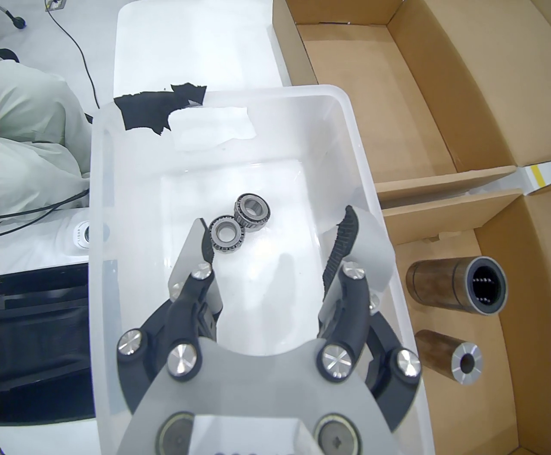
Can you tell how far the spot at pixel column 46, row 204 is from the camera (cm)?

Approximately 41.0 centimetres.

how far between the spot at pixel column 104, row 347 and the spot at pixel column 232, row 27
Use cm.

About 40.8 centimetres apart.

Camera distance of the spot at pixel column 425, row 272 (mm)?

Around 204 millimetres.

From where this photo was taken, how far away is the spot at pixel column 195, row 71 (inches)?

10.7 inches from the camera.

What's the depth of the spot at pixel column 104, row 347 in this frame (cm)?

Estimated at 11.2 centimetres.

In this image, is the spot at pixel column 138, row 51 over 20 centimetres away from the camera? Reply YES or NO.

YES

